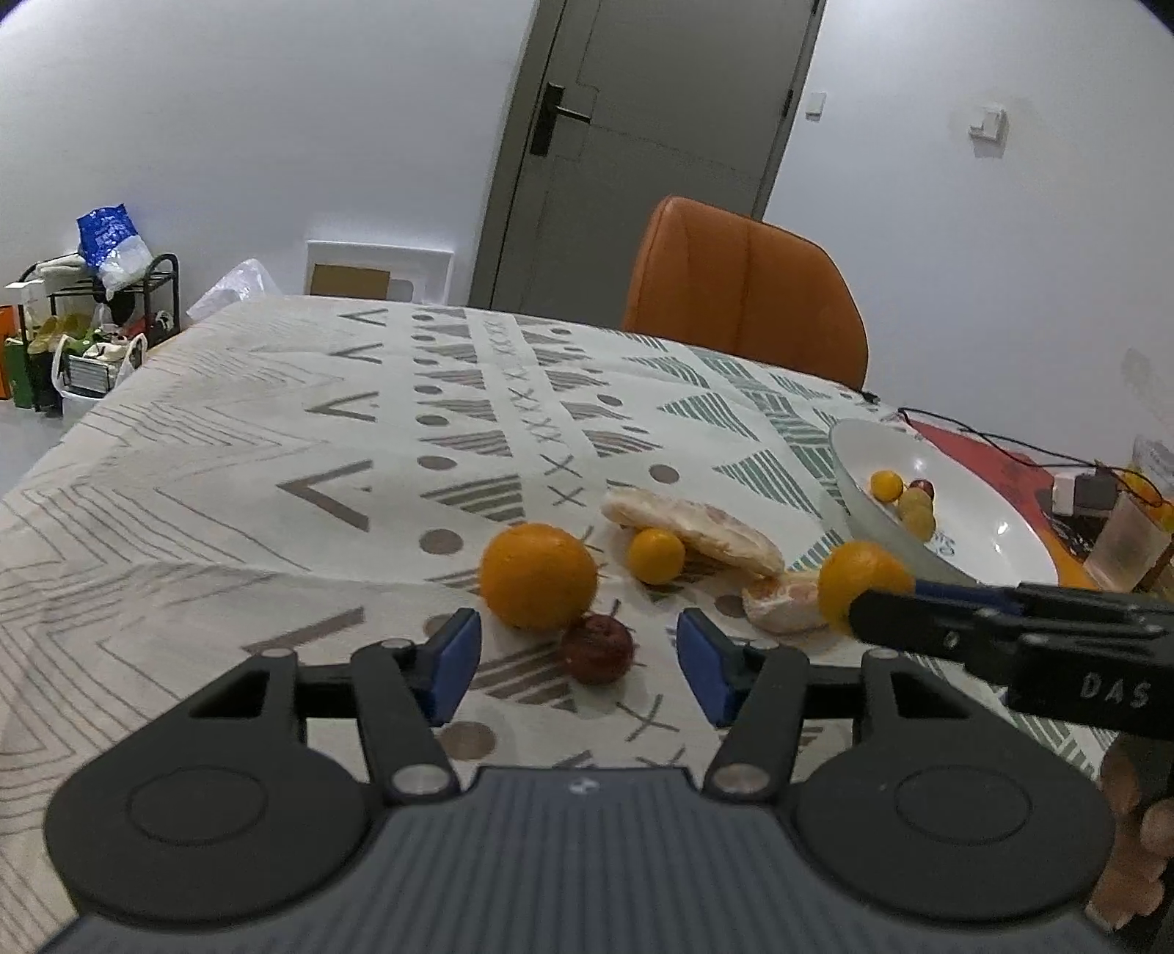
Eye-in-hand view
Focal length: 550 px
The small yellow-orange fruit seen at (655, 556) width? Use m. Roughly 0.026 m.
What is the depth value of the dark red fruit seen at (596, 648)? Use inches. Roughly 6.9 in.
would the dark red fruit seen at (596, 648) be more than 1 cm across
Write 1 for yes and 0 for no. 1
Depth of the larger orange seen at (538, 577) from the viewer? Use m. Roughly 0.177 m.
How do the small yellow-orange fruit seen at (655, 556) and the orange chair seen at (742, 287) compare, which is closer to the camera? The small yellow-orange fruit.
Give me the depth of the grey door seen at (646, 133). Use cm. Roughly 139.2 cm.
